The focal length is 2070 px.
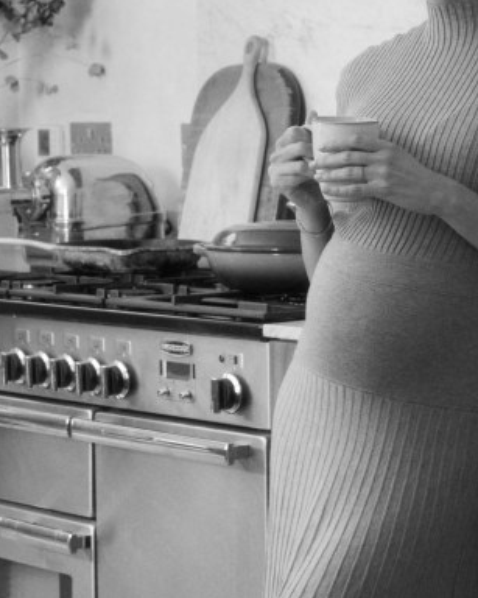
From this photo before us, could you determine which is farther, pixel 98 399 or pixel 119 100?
pixel 119 100

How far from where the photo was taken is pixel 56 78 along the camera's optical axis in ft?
14.3

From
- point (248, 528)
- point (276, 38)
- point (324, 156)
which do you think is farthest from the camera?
point (276, 38)

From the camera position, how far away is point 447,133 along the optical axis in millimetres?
2424

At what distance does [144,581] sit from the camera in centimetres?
308

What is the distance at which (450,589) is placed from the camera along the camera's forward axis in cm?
245

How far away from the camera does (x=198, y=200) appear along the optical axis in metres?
3.86

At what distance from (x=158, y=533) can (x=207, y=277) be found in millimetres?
563

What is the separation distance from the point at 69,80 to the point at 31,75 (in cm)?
12

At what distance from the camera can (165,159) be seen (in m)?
4.12

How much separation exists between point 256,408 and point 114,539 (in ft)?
1.28

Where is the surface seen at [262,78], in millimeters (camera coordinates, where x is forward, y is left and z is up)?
(3830, -44, 402)

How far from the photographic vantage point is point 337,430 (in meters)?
2.45

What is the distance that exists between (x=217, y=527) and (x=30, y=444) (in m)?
0.46

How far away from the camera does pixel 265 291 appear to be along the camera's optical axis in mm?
3135

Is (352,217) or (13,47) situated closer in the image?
(352,217)

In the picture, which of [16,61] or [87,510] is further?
[16,61]

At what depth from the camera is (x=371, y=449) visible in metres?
2.42

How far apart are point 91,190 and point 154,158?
1.13 ft

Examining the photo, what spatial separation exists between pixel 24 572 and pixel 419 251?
3.90 feet

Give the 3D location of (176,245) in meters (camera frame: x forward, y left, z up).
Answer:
(3.56, 0.11, 0.09)

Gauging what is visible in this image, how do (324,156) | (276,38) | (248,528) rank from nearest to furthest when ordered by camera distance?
(324,156) → (248,528) → (276,38)

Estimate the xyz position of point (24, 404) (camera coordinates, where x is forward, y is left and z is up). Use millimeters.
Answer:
(3306, 341, -168)
